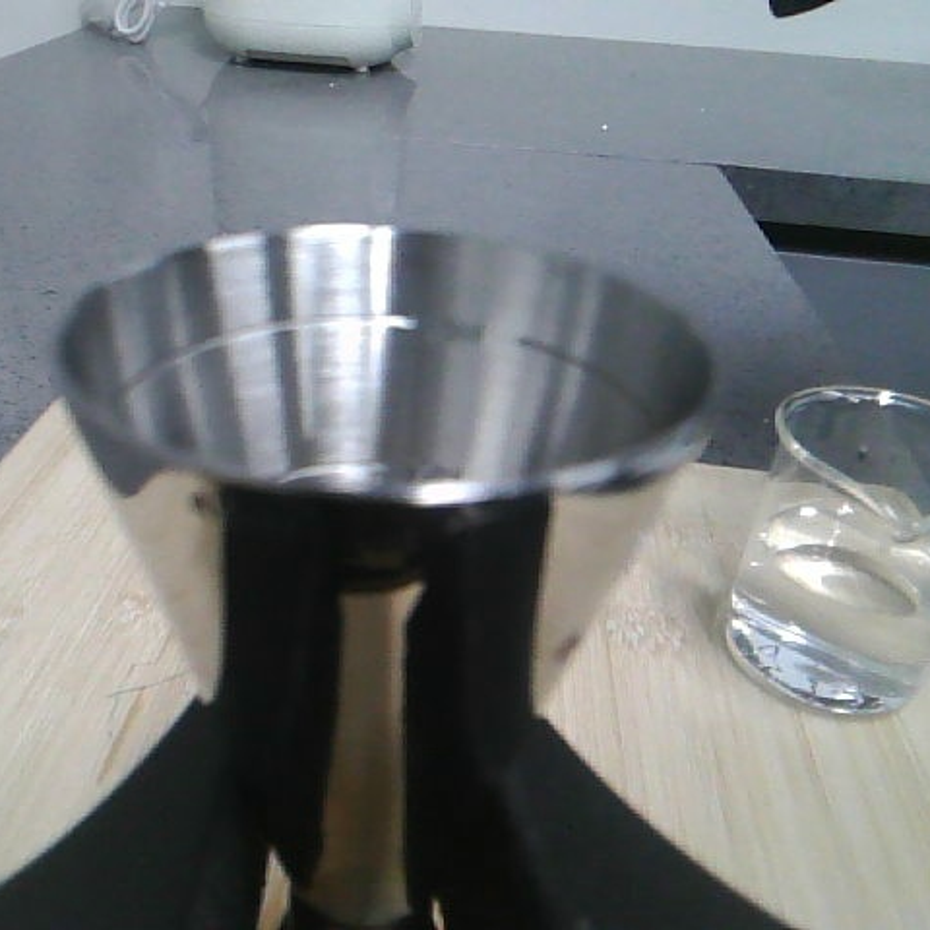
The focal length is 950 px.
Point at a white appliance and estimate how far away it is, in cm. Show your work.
Pixel: (353, 33)
Opposite edges: (214, 34), (419, 34)
Size in pixels = 419 - 214 = 205 px
Physical size ≈ 20.0 cm
Depth = focal length · physical size / size in pixels = 950 · 20.0 / 205 = 92.7 cm
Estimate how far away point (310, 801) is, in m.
0.079
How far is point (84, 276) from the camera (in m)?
0.462
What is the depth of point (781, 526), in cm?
21.2
